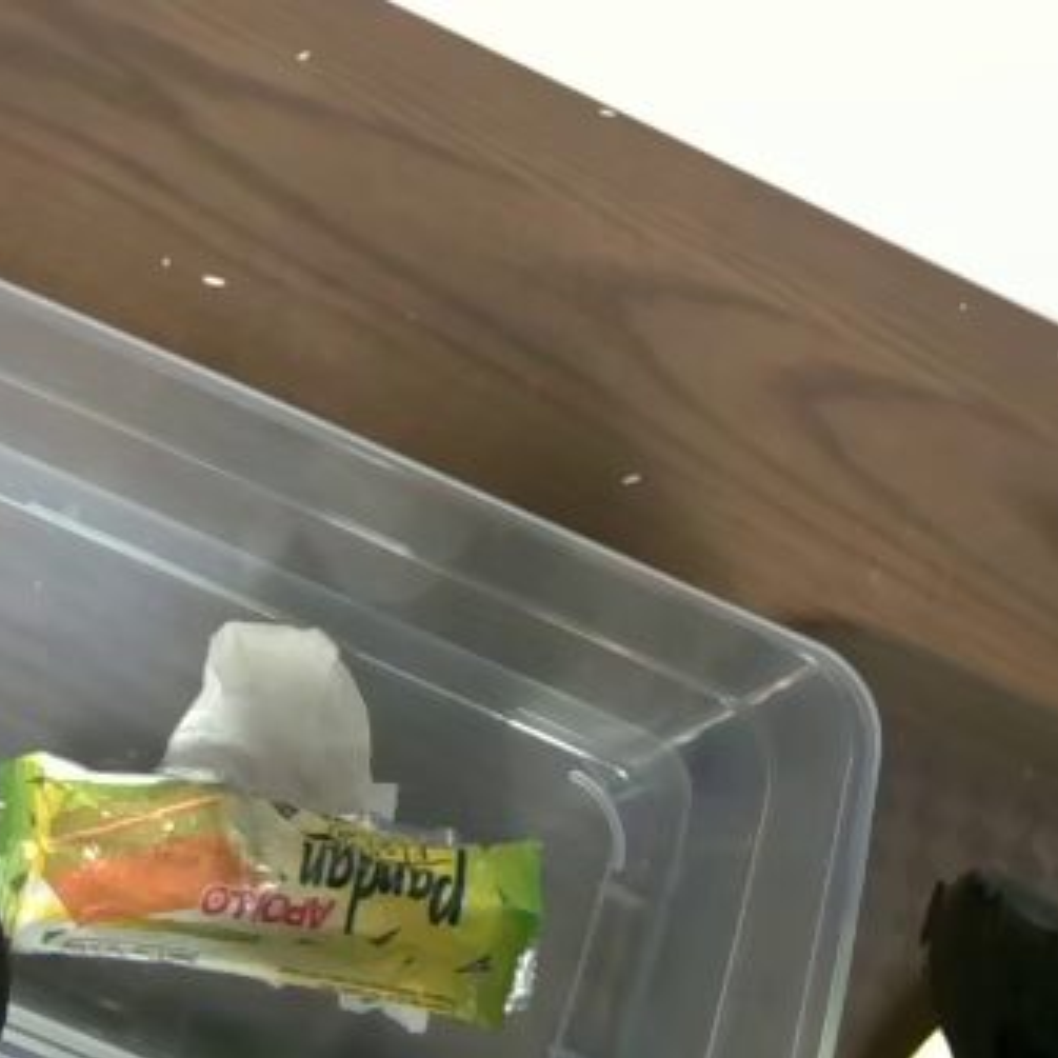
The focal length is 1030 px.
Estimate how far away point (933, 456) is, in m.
0.40
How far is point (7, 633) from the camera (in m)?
0.29
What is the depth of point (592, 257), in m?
0.40
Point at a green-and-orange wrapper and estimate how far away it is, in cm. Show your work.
Position in the image: (153, 866)
Edge pixels: (249, 975), (277, 803)
Size in pixels = √((277 - 249)² + (975 - 803)²) = 174 px
True size ≈ 3.9 cm
Depth = focal length × true size / size in pixels = 1030 × 3.9 / 174 = 23.1 cm
